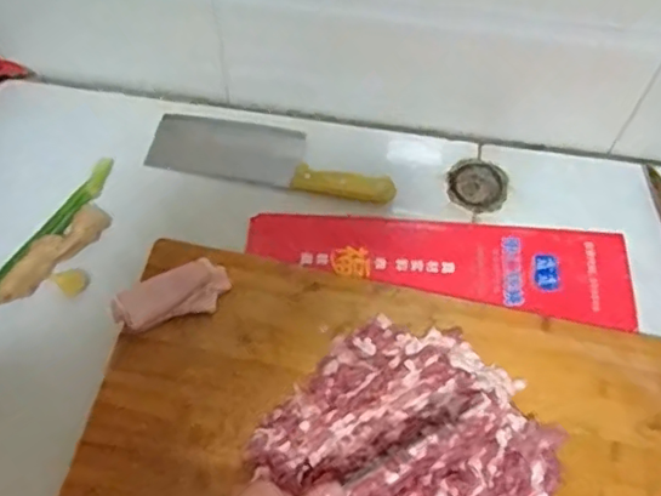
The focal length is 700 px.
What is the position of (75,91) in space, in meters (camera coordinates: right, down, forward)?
(-0.317, -0.195, 0.873)

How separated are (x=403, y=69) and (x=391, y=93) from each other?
0.04 m

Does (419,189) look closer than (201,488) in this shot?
No

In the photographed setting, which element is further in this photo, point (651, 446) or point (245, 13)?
point (245, 13)

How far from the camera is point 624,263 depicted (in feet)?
2.47

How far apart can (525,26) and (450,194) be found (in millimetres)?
194

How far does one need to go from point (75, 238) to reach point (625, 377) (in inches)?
22.85

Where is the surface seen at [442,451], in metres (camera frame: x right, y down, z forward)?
(0.099, 0.181, 0.618)

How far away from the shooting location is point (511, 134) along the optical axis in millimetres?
816

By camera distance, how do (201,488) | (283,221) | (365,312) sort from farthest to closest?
(283,221)
(365,312)
(201,488)

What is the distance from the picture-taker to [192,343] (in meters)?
0.68

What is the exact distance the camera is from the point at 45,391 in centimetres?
71.7

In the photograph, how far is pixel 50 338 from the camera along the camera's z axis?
2.355ft

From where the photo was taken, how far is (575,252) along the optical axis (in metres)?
0.76

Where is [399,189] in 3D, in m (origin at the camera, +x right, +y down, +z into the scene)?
(0.077, -0.065, 0.793)

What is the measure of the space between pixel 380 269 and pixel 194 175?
242 mm

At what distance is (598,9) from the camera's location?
0.66m

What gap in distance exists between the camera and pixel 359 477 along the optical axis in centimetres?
60.9

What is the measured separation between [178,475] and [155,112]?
44.2 cm

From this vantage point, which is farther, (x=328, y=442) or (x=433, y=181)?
(x=433, y=181)

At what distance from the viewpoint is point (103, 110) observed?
85.9 cm

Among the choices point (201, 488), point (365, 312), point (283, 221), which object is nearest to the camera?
point (201, 488)

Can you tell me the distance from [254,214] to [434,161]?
0.704ft
